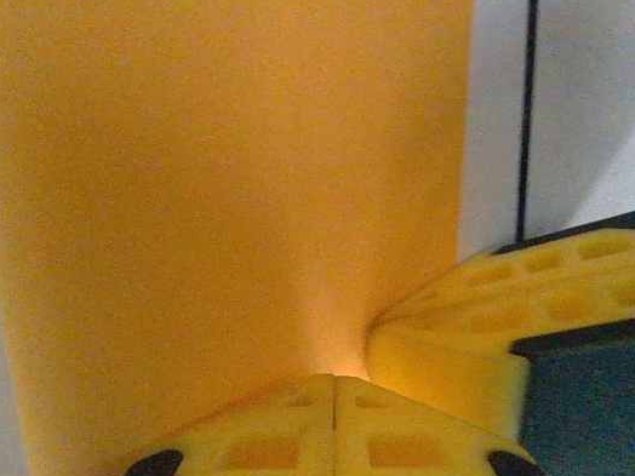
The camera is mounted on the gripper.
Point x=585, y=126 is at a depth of 13.3 cm.
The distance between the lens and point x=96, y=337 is 7.8 cm.
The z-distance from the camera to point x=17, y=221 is 6.8 cm.
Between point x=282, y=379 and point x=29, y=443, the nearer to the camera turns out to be point x=29, y=443.
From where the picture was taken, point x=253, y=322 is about 9.3 cm away.
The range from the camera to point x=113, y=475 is 8.5 cm.
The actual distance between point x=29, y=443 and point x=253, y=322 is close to 4.1 cm.
